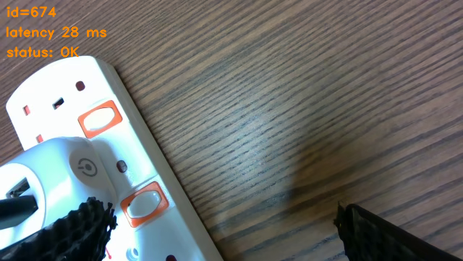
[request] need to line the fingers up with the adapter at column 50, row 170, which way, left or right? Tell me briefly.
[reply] Looks like left.
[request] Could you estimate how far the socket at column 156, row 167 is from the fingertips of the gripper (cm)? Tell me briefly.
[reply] 5.5 centimeters in a straight line.
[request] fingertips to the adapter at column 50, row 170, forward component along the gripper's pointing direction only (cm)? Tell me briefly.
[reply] 0.7 centimeters ahead.
